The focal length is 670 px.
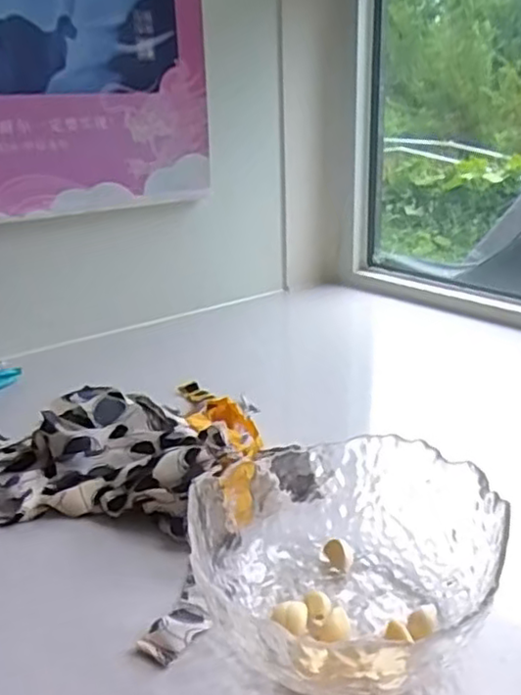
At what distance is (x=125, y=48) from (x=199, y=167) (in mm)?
181

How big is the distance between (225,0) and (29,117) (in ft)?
1.077

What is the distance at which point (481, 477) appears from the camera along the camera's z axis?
1.413 ft

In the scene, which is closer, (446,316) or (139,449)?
(139,449)

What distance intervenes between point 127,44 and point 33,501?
0.618 meters

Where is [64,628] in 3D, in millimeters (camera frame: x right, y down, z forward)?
(-208, 298, 705)

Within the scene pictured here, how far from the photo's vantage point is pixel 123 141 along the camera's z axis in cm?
91.5

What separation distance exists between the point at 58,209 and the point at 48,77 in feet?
0.516

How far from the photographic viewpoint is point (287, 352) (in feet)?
3.689

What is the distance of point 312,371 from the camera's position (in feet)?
3.717

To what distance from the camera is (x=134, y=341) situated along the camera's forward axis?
1017 mm

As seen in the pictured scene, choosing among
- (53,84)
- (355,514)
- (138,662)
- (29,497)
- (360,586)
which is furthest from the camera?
(53,84)

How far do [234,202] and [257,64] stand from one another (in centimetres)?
20.5

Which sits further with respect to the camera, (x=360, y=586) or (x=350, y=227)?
(x=350, y=227)

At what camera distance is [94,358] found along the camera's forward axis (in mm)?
986

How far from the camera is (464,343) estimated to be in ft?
3.453

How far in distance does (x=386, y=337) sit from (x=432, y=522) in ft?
2.186

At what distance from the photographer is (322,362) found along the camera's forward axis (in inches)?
44.49

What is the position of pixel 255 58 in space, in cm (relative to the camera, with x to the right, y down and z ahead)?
(-0.7, -42.9, 102.3)

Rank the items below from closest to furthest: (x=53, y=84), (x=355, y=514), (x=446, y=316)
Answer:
1. (x=355, y=514)
2. (x=53, y=84)
3. (x=446, y=316)

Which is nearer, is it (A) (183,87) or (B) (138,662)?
(B) (138,662)

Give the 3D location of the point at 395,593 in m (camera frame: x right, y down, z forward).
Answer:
(0.091, 0.166, 0.446)

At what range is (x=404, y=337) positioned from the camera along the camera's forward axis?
1.099 meters
